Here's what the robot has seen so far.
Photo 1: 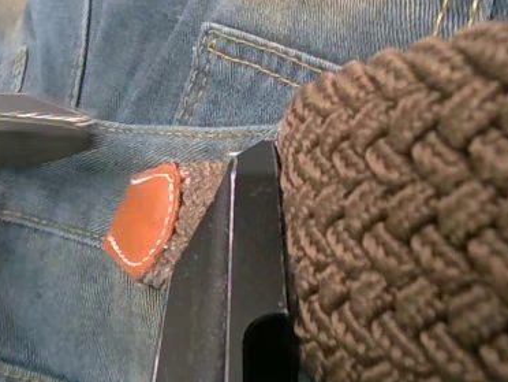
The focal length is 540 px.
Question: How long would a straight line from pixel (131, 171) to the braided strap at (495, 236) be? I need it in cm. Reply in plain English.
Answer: The straight-line distance between pixel (131, 171) and the braided strap at (495, 236) is 11.8 cm.

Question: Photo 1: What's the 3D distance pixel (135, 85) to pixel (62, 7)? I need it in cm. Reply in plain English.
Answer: The Euclidean distance from pixel (135, 85) to pixel (62, 7) measures 9.4 cm.

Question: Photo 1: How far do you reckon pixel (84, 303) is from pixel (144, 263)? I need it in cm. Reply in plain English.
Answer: In the real scene, pixel (84, 303) and pixel (144, 263) are separated by 4.2 cm, point to point.

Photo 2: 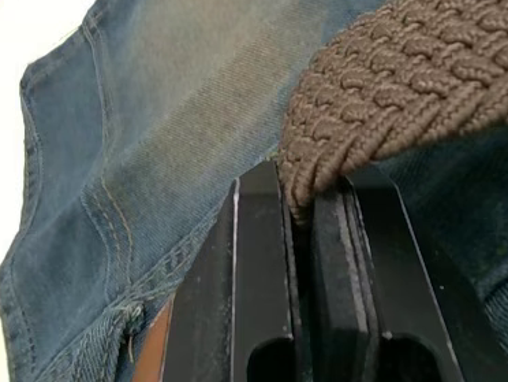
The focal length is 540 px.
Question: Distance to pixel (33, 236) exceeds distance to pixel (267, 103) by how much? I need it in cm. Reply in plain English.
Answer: Subtracting the depth of pixel (267, 103) from that of pixel (33, 236) gives 8.8 cm.

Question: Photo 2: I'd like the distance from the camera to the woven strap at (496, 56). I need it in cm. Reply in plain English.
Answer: Seen from the camera, the woven strap at (496, 56) lies at a depth of 6.4 cm.

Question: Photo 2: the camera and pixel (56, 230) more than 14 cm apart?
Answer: yes

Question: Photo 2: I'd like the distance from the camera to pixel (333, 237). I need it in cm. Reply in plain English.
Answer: Along the camera's viewing axis, pixel (333, 237) is 6.6 cm out.

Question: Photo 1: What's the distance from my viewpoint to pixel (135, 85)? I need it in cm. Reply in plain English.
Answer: The range from the camera to pixel (135, 85) is 18.3 cm.

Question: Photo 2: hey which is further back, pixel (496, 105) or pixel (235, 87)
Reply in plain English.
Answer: Given pixel (496, 105) and pixel (235, 87), the farther one from the lens is pixel (235, 87).

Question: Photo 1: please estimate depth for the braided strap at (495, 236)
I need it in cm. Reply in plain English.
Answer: Along the camera's viewing axis, the braided strap at (495, 236) is 5.4 cm out.

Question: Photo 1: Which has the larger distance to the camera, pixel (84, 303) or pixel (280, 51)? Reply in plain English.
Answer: Between pixel (84, 303) and pixel (280, 51), the greater distance from the camera belongs to pixel (84, 303).

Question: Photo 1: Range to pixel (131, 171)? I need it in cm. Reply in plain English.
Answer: The range from the camera to pixel (131, 171) is 15.5 cm.

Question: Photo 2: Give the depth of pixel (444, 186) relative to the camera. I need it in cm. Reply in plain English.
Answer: The camera is separated from pixel (444, 186) by 9.5 cm.

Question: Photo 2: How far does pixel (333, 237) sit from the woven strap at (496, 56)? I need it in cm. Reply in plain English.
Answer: The 3D distance between the woven strap at (496, 56) and pixel (333, 237) comes to 3.0 cm.

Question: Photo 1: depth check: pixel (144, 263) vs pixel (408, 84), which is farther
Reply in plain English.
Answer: Seen from the camera, of pixel (144, 263) and pixel (408, 84) the further one is pixel (144, 263).

